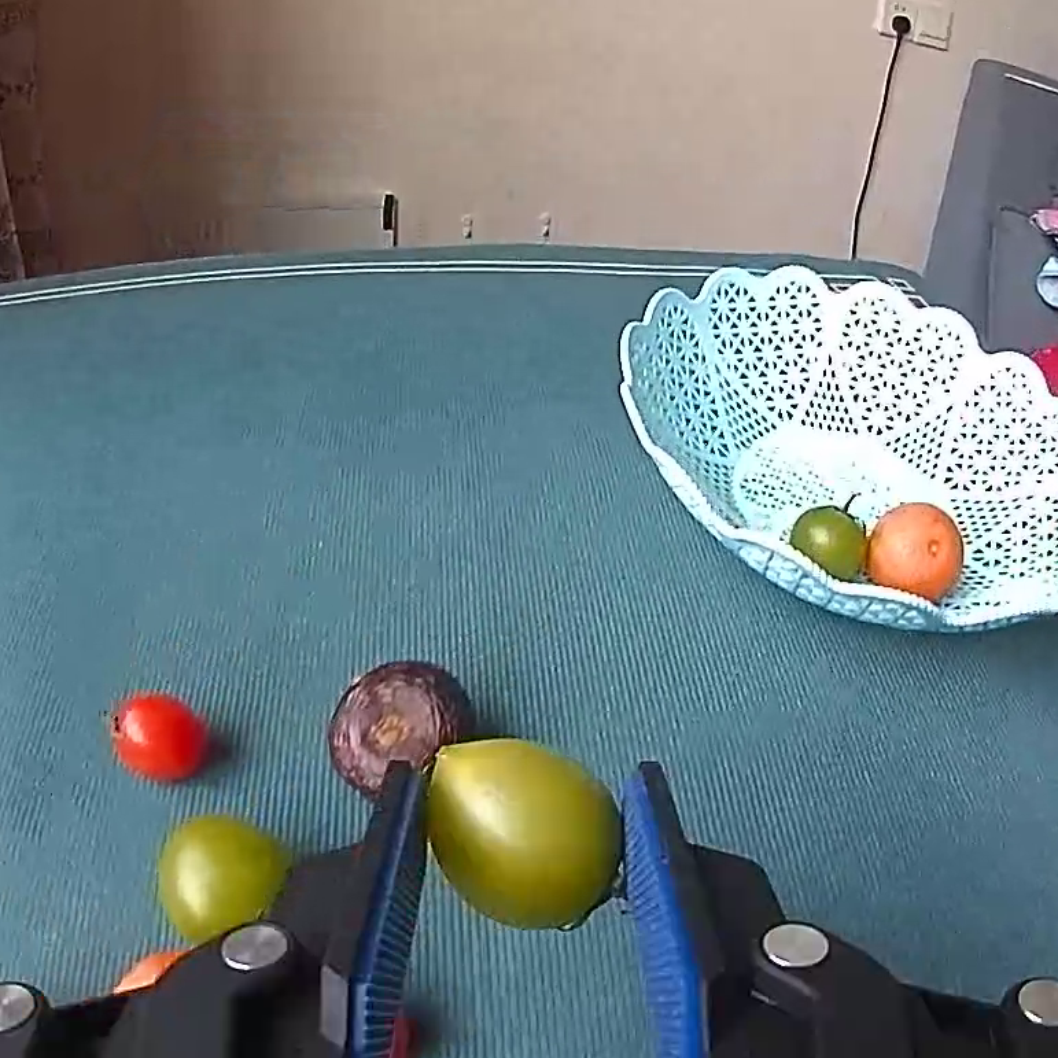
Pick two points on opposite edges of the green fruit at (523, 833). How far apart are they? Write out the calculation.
True size: about 2.7 cm
Endpoints: (523, 741), (523, 926)
Apparent size = 926 - 741 = 185 px
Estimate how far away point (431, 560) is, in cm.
31.0
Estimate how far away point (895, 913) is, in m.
0.219
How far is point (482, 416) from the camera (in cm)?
38.1
